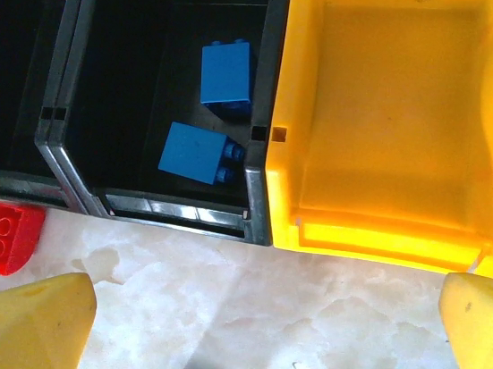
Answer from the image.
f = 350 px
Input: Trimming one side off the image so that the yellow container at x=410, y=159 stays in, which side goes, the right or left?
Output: left
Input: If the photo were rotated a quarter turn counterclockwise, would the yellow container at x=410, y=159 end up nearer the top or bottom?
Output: top
